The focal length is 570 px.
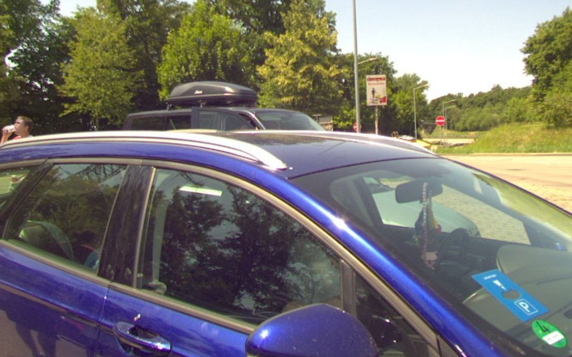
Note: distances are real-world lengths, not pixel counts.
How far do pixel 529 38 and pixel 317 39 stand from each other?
32460 millimetres

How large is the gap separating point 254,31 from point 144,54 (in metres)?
21.8

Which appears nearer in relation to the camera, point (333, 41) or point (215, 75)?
point (333, 41)

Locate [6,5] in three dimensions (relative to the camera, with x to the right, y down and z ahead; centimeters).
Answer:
(-1755, -1053, 3431)

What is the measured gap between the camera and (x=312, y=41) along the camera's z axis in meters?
23.9

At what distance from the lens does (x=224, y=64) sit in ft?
113

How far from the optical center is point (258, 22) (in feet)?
230

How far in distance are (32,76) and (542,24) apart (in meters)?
42.4

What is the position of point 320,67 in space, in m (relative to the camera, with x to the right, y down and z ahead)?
(1.38, -4.44, 22.92)

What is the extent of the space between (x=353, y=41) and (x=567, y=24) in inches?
1105

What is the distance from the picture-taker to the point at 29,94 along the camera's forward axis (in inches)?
1541

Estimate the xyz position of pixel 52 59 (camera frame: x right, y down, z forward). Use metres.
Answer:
(-15.65, -7.75, 36.96)

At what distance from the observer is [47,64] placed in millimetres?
36216

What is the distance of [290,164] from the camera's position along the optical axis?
2582mm

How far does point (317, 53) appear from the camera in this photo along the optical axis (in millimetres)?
24163

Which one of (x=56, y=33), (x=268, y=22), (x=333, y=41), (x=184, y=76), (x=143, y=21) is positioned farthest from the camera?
(x=268, y=22)

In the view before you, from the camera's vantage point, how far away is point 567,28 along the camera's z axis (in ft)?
150

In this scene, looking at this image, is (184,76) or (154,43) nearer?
(184,76)

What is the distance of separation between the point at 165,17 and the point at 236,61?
65.8 feet

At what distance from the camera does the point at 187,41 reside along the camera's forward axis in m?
35.0

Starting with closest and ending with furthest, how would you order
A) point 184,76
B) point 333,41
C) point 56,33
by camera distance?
point 333,41
point 184,76
point 56,33

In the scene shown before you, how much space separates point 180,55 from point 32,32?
42.4ft

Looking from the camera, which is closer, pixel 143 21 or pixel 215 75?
pixel 215 75
